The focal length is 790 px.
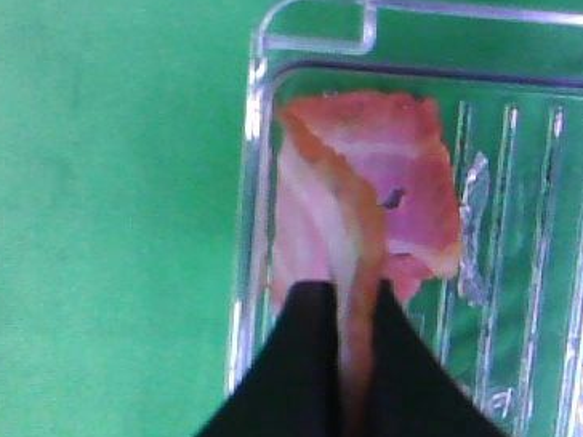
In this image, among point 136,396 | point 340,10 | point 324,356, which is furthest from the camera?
point 136,396

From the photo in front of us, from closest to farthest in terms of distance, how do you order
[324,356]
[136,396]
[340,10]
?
[324,356]
[340,10]
[136,396]

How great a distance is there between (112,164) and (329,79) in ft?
0.180

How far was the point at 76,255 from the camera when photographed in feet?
0.641

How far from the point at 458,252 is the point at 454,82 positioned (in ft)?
0.136

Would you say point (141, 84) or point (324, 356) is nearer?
point (324, 356)

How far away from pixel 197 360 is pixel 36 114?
7.1 centimetres

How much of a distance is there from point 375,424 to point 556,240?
5.05 inches

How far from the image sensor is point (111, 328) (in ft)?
0.657

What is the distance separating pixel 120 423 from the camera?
0.207 meters

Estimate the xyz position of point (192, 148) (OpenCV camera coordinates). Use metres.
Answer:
(-0.023, -0.017, 0.189)

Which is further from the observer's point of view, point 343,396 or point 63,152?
point 63,152

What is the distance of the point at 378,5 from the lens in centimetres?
18.0

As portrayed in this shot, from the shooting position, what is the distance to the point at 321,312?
0.349 feet

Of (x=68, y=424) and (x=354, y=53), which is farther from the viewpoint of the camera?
(x=68, y=424)

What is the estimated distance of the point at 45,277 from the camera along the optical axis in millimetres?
197

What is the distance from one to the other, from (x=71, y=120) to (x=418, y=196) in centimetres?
8.4

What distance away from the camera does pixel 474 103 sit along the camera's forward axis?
186 millimetres

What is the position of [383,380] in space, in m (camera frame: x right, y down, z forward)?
(0.010, 0.018, 0.089)

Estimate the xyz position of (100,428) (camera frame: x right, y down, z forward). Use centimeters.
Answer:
(-4.7, 5.1, 20.7)

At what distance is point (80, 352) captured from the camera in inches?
7.95

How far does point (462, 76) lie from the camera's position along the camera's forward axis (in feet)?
0.605

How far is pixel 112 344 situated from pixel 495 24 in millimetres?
121
